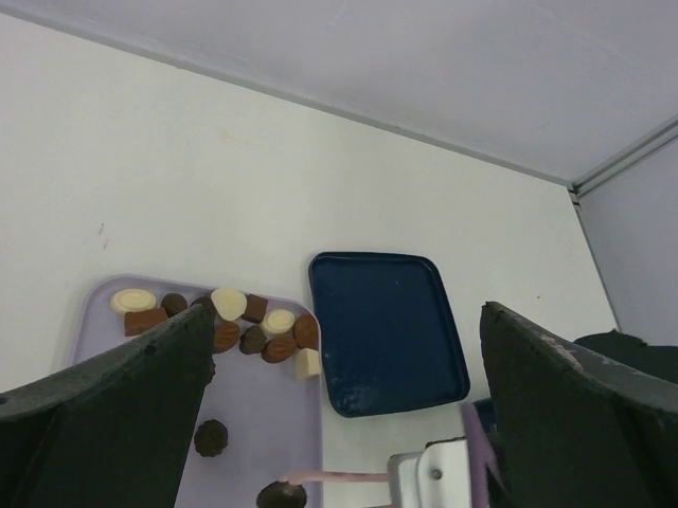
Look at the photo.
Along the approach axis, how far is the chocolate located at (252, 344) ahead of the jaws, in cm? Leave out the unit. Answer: 13.0
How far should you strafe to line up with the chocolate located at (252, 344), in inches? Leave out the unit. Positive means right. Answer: -3.6
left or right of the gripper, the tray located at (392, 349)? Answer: right
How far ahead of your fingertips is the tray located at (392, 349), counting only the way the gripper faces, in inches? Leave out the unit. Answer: 6.6
